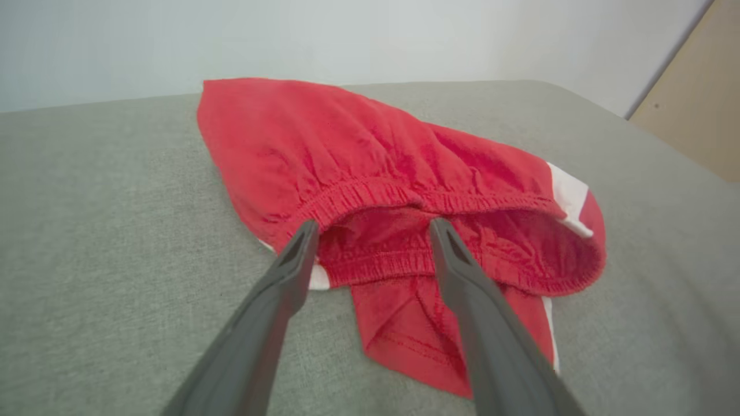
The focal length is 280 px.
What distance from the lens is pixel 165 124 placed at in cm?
25.6

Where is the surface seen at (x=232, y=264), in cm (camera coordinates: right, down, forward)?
(-8.0, 2.5, 16.2)

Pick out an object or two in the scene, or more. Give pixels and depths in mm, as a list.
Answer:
- garment (370, 156): 156 mm

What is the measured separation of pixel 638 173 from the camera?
34.4 cm

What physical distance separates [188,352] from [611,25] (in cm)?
108.9

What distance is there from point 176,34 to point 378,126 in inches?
17.55

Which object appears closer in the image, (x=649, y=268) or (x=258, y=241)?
(x=258, y=241)

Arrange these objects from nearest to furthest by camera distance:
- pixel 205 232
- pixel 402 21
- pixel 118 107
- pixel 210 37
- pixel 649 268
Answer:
pixel 205 232, pixel 649 268, pixel 118 107, pixel 210 37, pixel 402 21

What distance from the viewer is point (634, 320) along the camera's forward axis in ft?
0.641

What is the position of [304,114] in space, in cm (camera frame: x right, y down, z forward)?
(-3.8, -6.2, 16.2)

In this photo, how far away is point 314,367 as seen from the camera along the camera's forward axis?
0.450 ft

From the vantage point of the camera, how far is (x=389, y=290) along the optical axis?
6.51 inches

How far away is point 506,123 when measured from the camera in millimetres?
368

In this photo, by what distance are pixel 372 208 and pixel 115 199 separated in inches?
6.88

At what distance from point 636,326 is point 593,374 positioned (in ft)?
0.209

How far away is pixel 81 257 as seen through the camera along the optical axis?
0.492ft

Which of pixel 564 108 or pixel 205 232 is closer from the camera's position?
pixel 205 232

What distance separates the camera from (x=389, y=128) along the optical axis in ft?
0.544
